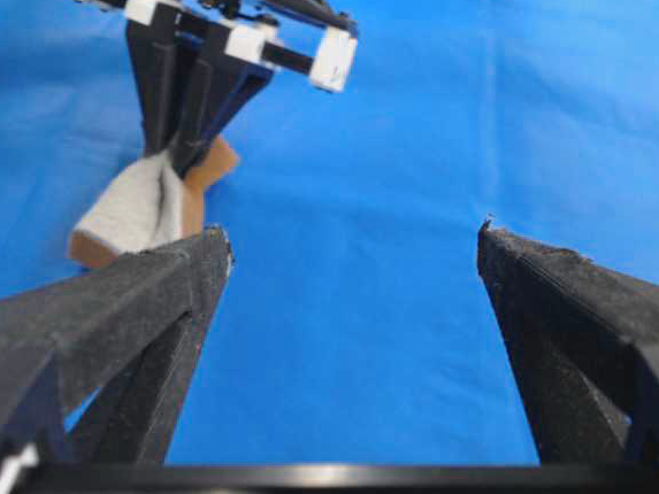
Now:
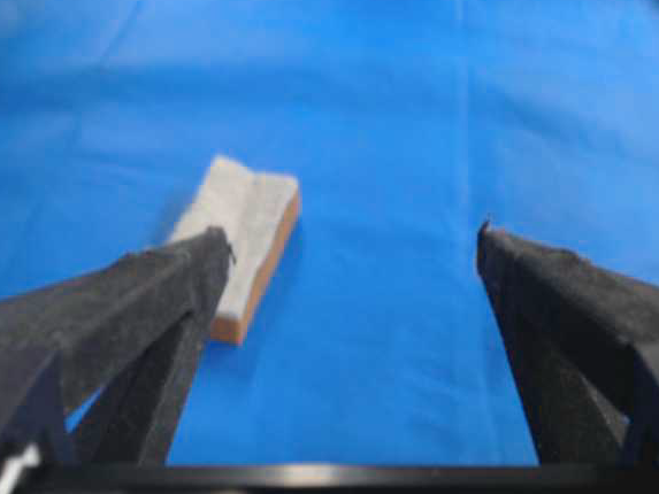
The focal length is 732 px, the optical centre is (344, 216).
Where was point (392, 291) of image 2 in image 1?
[409, 287]
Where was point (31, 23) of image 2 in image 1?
out of view
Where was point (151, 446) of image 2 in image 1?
on the gripper
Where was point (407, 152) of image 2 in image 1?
[428, 135]
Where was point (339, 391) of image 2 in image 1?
[350, 397]
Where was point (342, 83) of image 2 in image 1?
[360, 59]
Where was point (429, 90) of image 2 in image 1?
[453, 67]
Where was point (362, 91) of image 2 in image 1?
[382, 68]
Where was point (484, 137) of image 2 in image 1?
[512, 119]
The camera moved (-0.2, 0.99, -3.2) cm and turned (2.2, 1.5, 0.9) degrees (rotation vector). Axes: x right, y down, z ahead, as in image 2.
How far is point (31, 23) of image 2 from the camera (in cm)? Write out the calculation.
Match in image 1: out of view, so can't triangulate
Depth by eye ≈ 55.2 cm
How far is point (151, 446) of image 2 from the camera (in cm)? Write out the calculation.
Match in image 1: it moves with the camera, so can't triangulate
Depth by eye ≈ 12.5 cm
